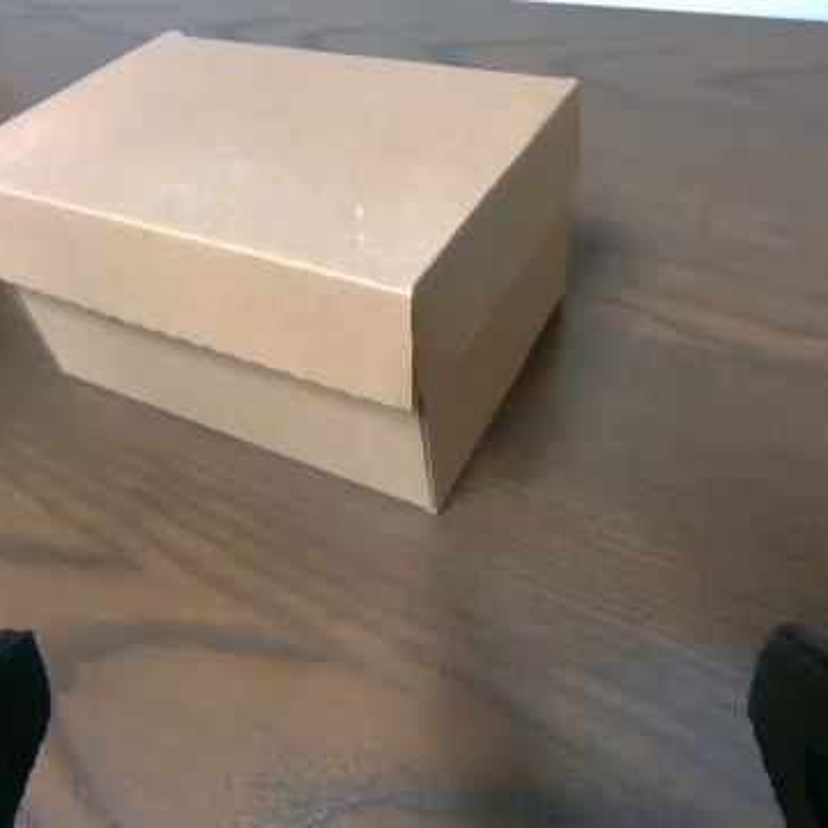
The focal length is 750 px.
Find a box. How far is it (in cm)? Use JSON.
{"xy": [265, 217], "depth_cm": 21.8}
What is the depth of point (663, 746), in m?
0.207
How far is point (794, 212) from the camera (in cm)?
36.3
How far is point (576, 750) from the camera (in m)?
0.208
